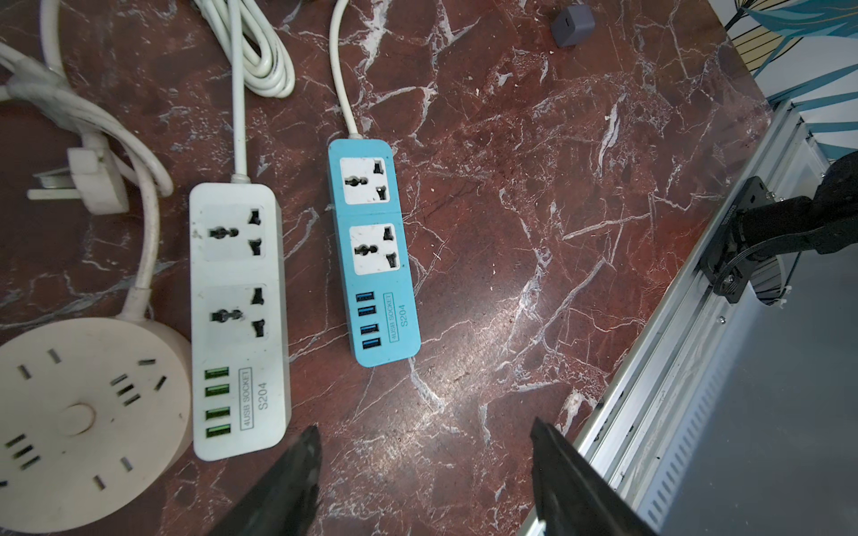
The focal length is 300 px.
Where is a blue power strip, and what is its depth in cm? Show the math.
Pixel: (364, 192)
Opposite edges: (355, 139), (388, 362)
Apparent size = sqrt((388 - 355)^2 + (362 - 139)^2) = 225 px
Actual size ≈ 15.8 cm
Depth = focal length * actual size / apparent size = 300 * 15.8 / 225 = 21.1 cm
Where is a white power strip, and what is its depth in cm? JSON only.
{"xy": [242, 400], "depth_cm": 18.4}
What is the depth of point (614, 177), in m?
0.363
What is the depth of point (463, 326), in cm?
27.2
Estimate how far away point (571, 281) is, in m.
0.319
